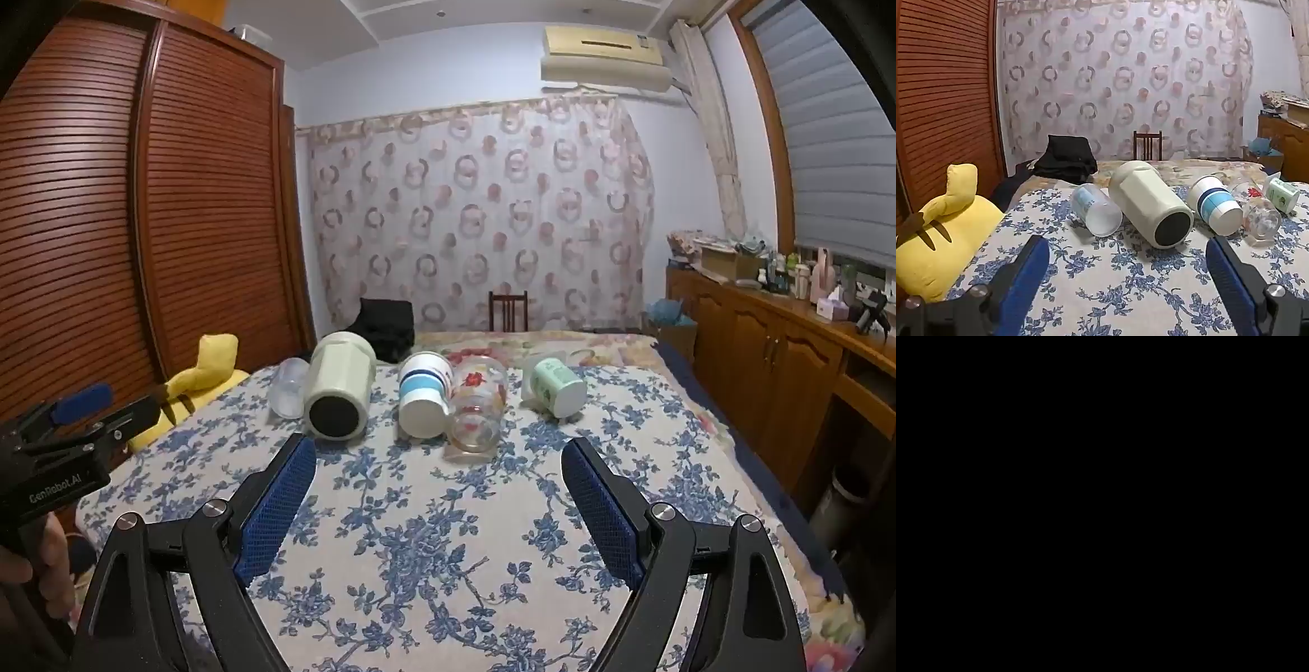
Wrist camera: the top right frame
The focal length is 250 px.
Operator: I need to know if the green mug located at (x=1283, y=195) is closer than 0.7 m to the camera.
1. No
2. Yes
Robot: 2
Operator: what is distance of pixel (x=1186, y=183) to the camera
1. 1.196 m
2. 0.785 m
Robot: 1
